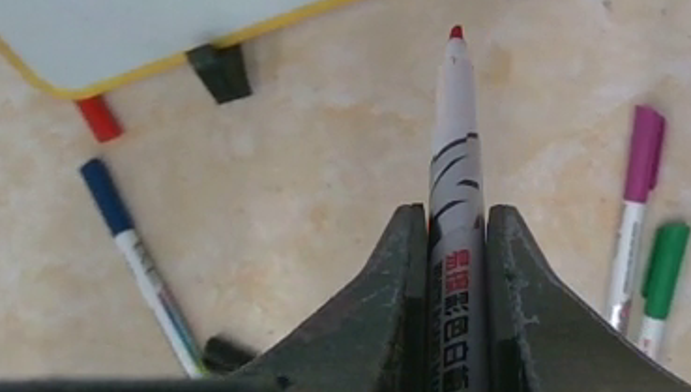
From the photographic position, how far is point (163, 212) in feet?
1.439

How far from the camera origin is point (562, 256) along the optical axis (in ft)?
1.185

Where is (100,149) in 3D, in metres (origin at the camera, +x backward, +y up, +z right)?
(-0.452, 0.026, -0.126)

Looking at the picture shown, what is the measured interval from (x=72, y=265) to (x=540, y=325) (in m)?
0.405

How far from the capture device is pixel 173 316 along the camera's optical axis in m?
0.431

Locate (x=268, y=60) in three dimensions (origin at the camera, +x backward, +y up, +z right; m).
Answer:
(-0.414, 0.068, -0.037)

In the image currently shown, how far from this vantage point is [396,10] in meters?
0.388

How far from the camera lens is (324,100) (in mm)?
403

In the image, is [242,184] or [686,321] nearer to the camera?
[686,321]

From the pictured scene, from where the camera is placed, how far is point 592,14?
352 millimetres

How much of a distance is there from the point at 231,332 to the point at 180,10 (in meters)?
0.159

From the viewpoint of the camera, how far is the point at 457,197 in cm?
14.1

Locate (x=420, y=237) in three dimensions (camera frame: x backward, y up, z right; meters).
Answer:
(-0.120, -0.006, 0.011)

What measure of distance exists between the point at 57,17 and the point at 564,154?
9.59 inches

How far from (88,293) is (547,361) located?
0.407 meters

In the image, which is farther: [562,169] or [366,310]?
[562,169]

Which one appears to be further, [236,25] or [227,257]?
[227,257]

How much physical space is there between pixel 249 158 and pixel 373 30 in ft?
0.293

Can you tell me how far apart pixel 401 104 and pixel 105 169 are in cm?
16.2

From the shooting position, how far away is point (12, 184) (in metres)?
0.473

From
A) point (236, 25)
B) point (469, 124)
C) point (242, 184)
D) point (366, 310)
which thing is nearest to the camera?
point (366, 310)

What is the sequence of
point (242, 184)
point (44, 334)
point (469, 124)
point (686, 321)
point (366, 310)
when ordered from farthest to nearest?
point (44, 334) > point (242, 184) > point (686, 321) > point (469, 124) > point (366, 310)

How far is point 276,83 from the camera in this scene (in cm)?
41.3
